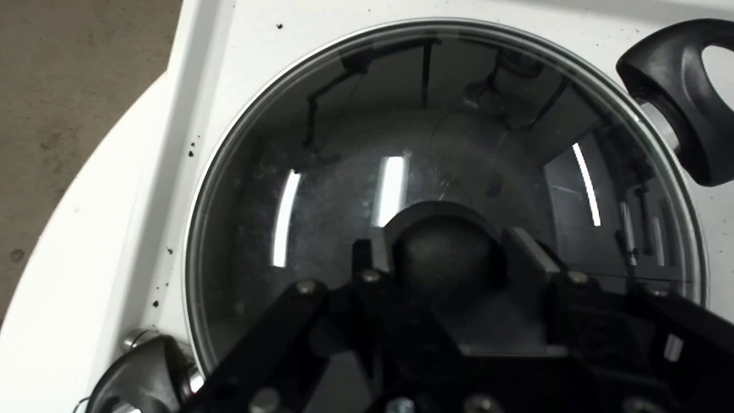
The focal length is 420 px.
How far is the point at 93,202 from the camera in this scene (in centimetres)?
34.3

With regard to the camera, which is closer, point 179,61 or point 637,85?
point 637,85

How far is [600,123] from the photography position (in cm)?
21.5

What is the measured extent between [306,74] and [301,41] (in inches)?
5.61

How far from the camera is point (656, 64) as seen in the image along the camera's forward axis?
0.211 m

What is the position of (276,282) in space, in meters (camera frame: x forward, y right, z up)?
(0.229, -0.050, -0.040)

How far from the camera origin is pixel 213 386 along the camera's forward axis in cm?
8.4

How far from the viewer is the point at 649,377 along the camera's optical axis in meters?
0.082

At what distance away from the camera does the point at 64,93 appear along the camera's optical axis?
116.0cm

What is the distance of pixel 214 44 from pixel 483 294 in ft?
0.988

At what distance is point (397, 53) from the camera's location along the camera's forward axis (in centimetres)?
22.0

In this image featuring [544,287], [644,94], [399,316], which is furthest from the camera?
[644,94]

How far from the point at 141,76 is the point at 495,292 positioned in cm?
125.7

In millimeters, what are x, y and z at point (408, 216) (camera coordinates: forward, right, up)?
(170, 16, -3)

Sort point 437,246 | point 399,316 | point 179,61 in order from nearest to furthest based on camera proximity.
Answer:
point 399,316 < point 437,246 < point 179,61

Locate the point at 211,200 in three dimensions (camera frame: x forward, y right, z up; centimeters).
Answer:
(21.1, -7.8, 0.4)

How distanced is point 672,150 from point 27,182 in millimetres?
1439

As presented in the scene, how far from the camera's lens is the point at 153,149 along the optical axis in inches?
12.63

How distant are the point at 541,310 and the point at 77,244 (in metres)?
0.356

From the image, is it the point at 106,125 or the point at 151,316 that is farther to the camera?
the point at 106,125

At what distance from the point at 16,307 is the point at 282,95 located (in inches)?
11.88

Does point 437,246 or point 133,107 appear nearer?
point 437,246

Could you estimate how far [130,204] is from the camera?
34.0 cm
